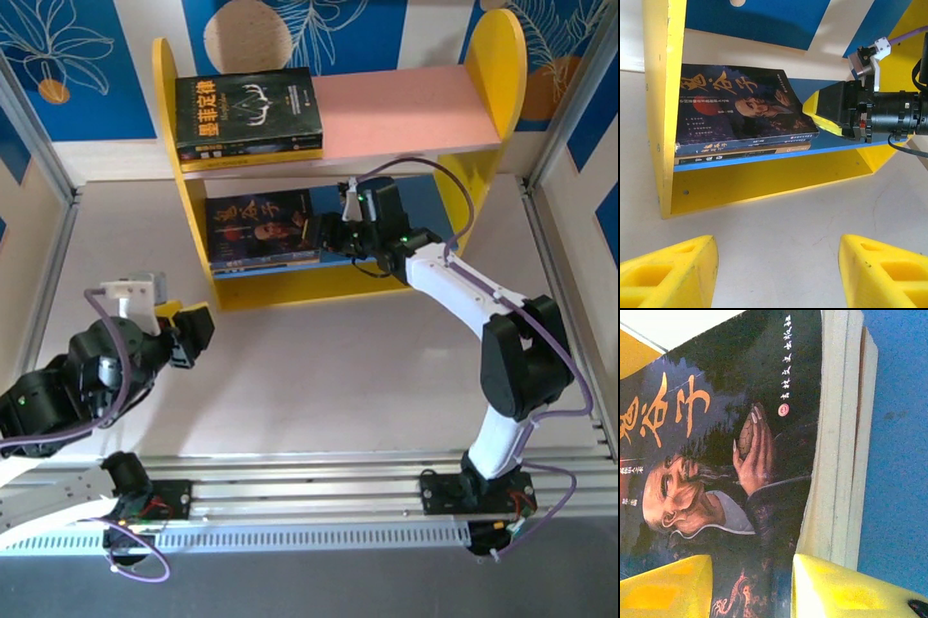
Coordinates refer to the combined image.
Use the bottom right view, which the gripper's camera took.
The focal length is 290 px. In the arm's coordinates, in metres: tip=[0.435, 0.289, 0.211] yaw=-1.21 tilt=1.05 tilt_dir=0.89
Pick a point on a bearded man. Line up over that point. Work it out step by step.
Bearded man: pixel (687, 496)
Spot straight below the gripper: (763, 569)
Gap right in the picture ≈ -0.044 m
Gap up in the picture ≈ 0.034 m
Picture right, in the arm's axes = (cos(yaw), sin(yaw)) = (cos(-1.21), sin(-1.21)) = (0.353, -0.936)
Picture up, in the arm's axes = (-sin(yaw), cos(yaw)) = (0.936, 0.353)
Move = gap right · picture right + gap up · picture up = -0.044 · (0.353, -0.936) + 0.034 · (0.936, 0.353) = (0.016, 0.053) m
Target = tip + move = (0.435, 0.289) + (0.016, 0.053) = (0.451, 0.342) m
Length of the move = √(0.016² + 0.053²) = 0.055 m
Lined up before moving (within 0.02 m)? 0.055 ≥ 0.02, so no
